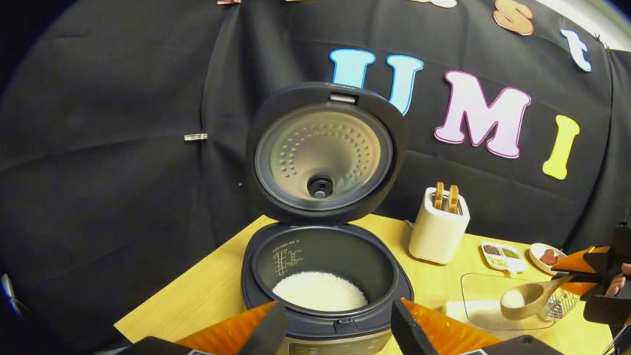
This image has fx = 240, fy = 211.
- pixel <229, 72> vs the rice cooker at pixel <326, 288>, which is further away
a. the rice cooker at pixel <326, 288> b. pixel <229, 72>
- b
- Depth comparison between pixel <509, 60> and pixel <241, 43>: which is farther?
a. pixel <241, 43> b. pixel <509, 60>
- a
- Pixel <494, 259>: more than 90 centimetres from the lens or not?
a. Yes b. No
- b
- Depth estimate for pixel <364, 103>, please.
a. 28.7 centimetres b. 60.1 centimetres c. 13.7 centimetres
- a
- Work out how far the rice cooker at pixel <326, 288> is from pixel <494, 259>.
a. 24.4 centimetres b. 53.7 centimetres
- b
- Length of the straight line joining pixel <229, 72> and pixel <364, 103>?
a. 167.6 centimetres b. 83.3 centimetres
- b
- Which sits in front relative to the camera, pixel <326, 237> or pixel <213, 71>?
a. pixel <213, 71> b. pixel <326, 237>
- b
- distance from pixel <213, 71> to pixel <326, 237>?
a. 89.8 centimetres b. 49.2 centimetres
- a
